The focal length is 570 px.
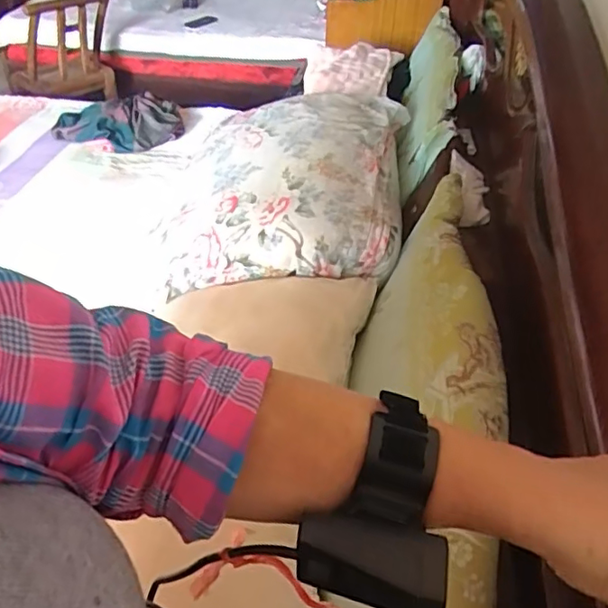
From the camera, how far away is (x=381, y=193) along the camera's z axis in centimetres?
103.6

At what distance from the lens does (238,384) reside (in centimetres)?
30.0

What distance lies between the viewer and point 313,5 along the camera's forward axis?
247.8 cm

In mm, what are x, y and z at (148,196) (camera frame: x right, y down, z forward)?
(-442, -307, 1595)

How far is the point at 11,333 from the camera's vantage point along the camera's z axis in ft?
0.772

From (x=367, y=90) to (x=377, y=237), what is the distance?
58.8 cm

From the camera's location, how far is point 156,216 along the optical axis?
1600 mm

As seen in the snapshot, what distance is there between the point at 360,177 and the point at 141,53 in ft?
6.236

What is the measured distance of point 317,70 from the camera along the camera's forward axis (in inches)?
53.71

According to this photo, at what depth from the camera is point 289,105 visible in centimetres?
114.0

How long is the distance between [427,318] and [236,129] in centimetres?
61.7

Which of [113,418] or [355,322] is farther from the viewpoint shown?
[355,322]

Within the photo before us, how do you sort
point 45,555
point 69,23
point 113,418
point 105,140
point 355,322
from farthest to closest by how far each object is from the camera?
point 69,23, point 105,140, point 355,322, point 113,418, point 45,555

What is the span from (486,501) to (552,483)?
39 mm

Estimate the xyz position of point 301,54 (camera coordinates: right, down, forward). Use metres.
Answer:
(-0.009, -1.008, 2.249)

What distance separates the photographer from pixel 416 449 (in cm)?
29.5

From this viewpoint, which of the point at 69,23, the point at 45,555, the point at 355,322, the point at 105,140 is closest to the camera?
the point at 45,555

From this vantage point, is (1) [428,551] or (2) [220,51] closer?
(1) [428,551]

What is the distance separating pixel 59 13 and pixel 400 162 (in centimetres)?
187.5

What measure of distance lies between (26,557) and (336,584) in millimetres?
144

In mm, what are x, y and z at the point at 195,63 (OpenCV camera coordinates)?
(-485, -1073, 2476)

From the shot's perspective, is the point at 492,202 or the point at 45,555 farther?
the point at 492,202

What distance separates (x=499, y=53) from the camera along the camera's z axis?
129.3 centimetres
